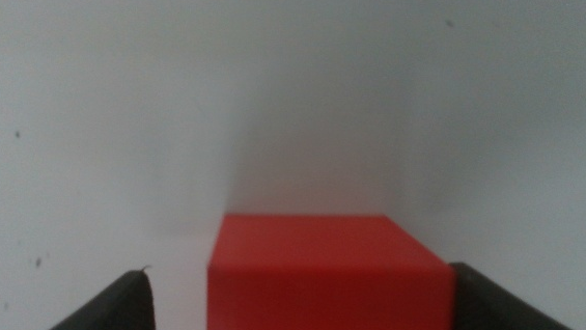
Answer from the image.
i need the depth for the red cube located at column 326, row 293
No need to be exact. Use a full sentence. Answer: The red cube located at column 326, row 293 is at a depth of 0.10 m.
